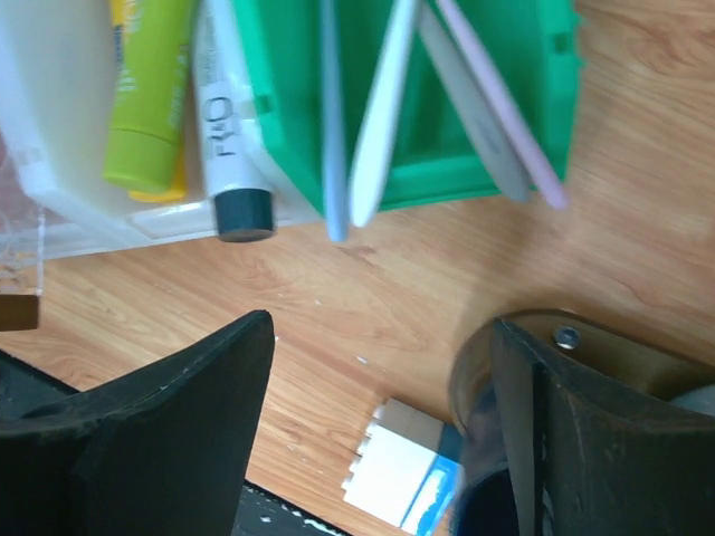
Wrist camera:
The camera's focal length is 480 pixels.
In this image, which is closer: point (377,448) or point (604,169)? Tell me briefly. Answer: The nearer one is point (604,169).
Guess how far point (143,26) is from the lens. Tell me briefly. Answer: Estimated at 22.5 centimetres.
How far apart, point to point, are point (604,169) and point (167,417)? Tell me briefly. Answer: It comes to 23.1 centimetres.
